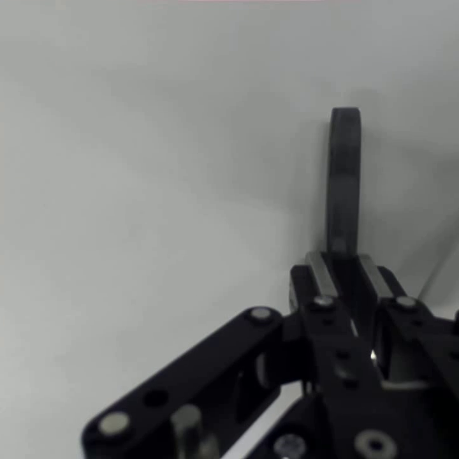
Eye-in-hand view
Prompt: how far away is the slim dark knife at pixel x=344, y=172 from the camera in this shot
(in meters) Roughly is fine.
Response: approx. 0.16m

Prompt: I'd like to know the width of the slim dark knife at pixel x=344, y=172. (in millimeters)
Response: approx. 12mm

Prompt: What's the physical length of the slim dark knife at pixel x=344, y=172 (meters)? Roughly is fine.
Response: approx. 0.05m

